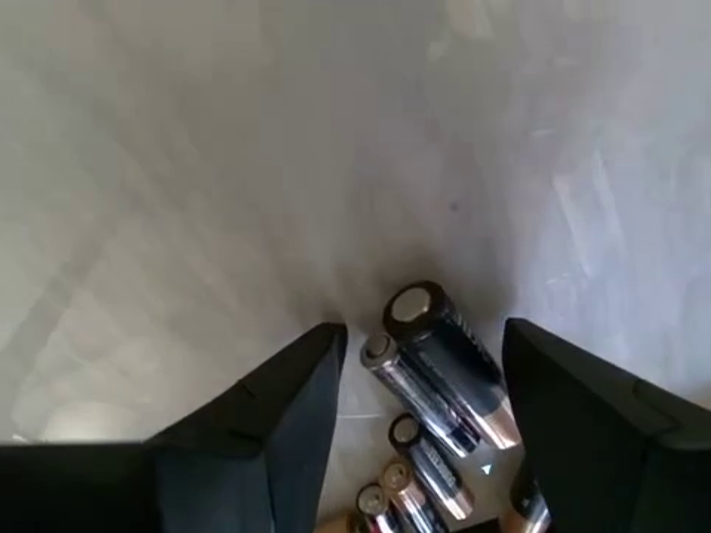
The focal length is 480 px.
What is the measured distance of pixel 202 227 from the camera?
0.300 feet

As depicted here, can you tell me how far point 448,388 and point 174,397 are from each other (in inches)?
2.59

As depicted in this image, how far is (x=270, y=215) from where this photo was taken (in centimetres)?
9.1

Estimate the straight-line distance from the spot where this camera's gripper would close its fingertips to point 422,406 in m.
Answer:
0.014

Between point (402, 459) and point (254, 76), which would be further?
point (402, 459)

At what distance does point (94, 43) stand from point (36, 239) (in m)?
0.039

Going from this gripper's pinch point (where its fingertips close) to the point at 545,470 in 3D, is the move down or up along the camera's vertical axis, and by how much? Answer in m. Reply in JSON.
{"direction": "down", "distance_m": 0.018}

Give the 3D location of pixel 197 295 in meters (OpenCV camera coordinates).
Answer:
(-0.032, 0.006, 0.101)

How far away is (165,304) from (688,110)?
0.351 ft

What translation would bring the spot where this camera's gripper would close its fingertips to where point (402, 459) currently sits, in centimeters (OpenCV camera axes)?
(-0.2, 3.6, 2.5)

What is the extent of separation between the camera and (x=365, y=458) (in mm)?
137

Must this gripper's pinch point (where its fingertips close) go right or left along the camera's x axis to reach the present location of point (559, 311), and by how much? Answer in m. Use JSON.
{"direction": "right", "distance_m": 0.032}

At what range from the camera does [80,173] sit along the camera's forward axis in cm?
8.4

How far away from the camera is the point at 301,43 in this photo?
74mm

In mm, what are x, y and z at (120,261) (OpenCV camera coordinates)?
(-45, -1, 95)

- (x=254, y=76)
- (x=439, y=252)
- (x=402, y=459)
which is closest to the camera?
(x=254, y=76)

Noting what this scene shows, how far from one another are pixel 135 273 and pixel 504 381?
8.4cm

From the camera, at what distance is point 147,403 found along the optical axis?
11.9 centimetres

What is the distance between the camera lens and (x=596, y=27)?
75 millimetres

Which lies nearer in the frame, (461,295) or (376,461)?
(461,295)

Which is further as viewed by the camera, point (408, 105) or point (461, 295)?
point (461, 295)

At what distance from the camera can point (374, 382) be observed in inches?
4.68

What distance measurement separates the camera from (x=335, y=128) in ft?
0.269

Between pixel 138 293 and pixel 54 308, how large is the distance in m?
0.018

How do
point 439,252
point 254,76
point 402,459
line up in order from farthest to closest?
point 402,459
point 439,252
point 254,76

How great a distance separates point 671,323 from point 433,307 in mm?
64

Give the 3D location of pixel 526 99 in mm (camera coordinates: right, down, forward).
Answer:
(29, -28, 81)
